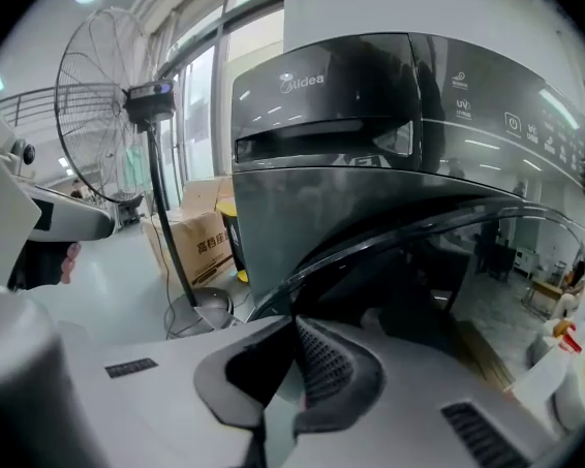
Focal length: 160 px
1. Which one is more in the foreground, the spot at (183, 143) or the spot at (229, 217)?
The nearer one is the spot at (229, 217).
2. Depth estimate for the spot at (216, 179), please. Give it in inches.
Close to 42.2 inches.
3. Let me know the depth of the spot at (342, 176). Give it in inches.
Close to 4.9 inches.
